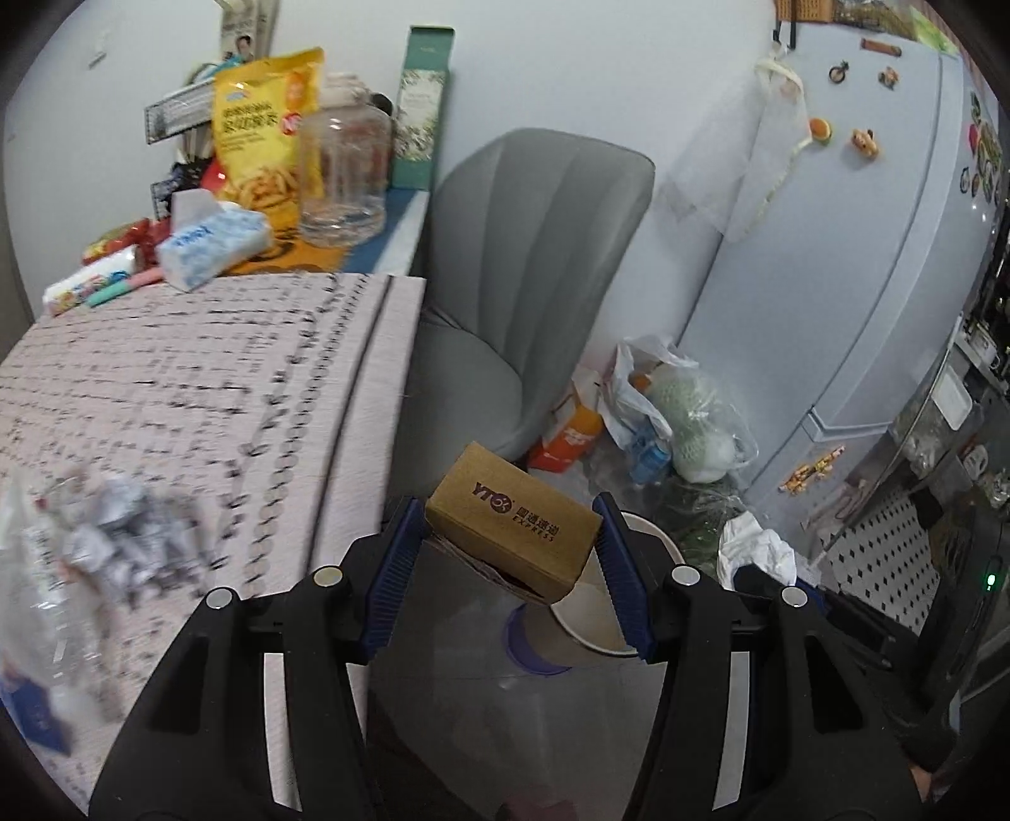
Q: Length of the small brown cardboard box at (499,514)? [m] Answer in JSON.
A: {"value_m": 0.046}
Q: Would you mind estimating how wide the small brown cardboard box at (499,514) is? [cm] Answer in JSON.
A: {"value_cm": 2.8}
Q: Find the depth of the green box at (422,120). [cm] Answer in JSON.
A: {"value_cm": 58.2}
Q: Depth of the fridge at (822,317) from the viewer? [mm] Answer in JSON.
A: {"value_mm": 558}
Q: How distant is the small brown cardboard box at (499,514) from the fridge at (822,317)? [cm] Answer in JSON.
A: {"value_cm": 79.8}
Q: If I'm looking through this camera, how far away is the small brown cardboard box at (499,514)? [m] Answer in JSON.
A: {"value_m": 0.103}
